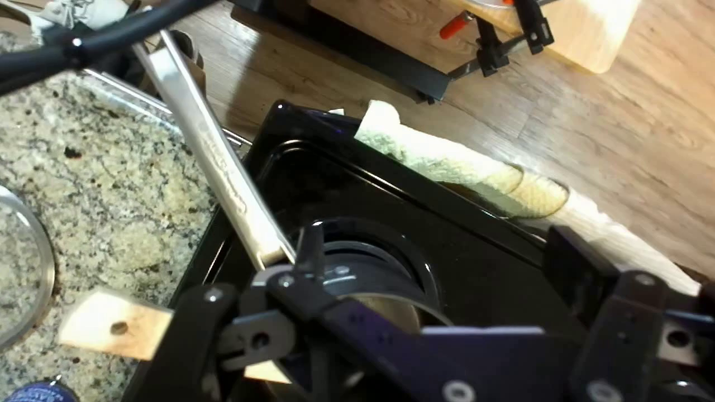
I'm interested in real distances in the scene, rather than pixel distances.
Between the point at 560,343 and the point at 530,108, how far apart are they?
4.785 ft

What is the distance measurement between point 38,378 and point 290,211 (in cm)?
29.0

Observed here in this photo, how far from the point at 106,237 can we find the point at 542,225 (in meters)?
0.471

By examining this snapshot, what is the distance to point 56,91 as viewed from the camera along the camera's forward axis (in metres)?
0.370

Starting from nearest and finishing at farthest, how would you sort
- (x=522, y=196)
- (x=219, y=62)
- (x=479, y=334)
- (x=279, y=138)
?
(x=479, y=334)
(x=279, y=138)
(x=522, y=196)
(x=219, y=62)

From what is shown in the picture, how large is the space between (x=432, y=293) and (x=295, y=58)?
1023 millimetres

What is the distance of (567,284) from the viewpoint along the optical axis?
0.473 feet

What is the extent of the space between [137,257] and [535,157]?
1.329m

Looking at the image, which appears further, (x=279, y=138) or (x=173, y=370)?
(x=279, y=138)

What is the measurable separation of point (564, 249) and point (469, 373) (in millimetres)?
90

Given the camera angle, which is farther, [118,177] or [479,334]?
[118,177]

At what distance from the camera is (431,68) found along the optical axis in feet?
4.060

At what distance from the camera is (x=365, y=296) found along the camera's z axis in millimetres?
259

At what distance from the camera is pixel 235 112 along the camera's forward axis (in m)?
1.215

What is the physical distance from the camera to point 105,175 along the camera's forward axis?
1.259 feet

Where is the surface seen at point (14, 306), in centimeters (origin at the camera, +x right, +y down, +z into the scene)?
(-31.9, 9.7, 38.0)

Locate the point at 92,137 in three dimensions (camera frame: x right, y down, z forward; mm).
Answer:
(-247, -60, 379)

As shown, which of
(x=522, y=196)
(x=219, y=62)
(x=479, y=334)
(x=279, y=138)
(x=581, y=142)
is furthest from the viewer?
(x=581, y=142)

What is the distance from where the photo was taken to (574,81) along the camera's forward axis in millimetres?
1423

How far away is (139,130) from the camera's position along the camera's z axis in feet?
1.264

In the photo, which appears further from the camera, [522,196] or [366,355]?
[522,196]

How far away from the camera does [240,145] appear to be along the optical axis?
15.50 inches

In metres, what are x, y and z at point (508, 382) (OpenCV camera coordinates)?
(0.030, 0.036, 0.082)
